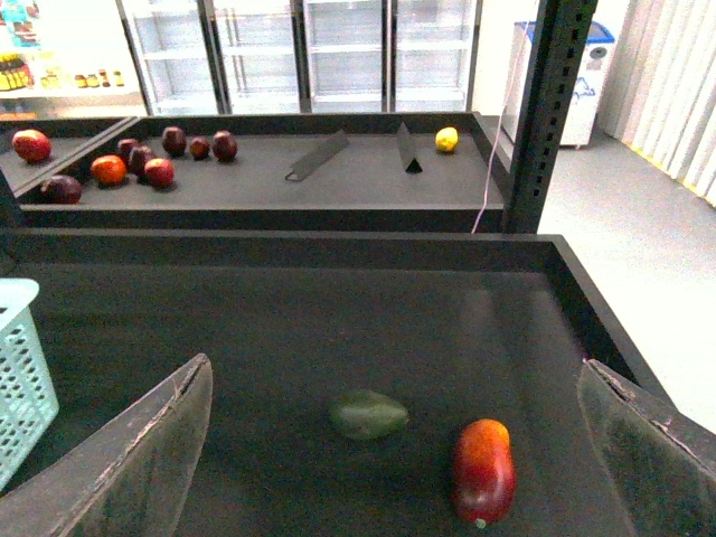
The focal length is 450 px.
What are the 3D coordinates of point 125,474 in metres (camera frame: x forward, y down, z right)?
(0.068, 0.031, -0.036)

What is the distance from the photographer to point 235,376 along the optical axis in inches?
25.05

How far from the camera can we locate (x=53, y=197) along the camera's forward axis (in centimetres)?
110.0

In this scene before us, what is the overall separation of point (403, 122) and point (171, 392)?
5.176 feet

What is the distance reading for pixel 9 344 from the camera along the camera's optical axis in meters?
0.436

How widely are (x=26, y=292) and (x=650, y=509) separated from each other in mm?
507

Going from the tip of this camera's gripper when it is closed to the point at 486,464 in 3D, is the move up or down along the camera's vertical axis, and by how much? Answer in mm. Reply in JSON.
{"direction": "down", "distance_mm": 176}

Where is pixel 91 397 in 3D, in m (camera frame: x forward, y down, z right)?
(0.600, 0.168, -0.363)

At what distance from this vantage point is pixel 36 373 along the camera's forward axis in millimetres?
509

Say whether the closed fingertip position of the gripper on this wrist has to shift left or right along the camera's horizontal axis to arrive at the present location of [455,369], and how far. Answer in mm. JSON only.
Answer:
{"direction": "right", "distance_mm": 133}

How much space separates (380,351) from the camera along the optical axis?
675mm

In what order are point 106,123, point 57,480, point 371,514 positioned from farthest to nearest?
1. point 106,123
2. point 371,514
3. point 57,480

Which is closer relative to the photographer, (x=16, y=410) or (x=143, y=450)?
(x=143, y=450)

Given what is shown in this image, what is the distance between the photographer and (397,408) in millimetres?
539

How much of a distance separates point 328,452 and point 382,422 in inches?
2.93

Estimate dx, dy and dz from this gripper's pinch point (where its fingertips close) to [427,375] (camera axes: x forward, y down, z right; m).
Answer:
(0.533, 0.122, 0.091)

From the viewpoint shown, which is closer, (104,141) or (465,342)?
(465,342)

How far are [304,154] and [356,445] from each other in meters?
1.061

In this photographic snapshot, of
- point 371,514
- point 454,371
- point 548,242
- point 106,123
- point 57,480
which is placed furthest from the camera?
point 106,123

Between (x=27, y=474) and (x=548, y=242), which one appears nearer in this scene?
(x=27, y=474)

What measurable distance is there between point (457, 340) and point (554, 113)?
0.396 meters

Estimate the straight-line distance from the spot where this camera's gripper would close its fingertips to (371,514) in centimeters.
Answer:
43.4

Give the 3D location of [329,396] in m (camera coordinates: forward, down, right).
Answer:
(0.600, 0.165, -0.039)

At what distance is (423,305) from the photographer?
2.525 ft

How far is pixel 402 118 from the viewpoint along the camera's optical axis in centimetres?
154.1

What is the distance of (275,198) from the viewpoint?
3.731 feet

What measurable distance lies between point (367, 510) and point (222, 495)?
0.533ft
